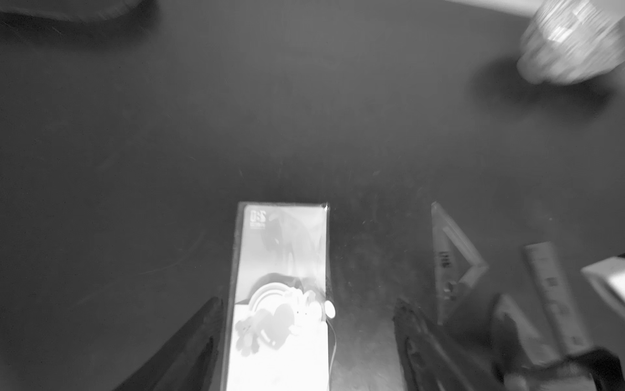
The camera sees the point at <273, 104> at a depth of 25.0 cm.
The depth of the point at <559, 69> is 28.6 cm.
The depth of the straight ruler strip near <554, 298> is 22.7 cm.
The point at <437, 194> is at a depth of 24.5 cm.
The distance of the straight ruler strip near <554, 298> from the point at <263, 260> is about 30.2 cm.
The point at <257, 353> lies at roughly 17.7 cm from the camera.
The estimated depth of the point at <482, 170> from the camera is 26.4 cm.
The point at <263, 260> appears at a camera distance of 19.9 cm.
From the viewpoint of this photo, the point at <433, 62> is 30.9 cm away.
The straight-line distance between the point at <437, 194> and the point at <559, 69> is 24.3 cm.
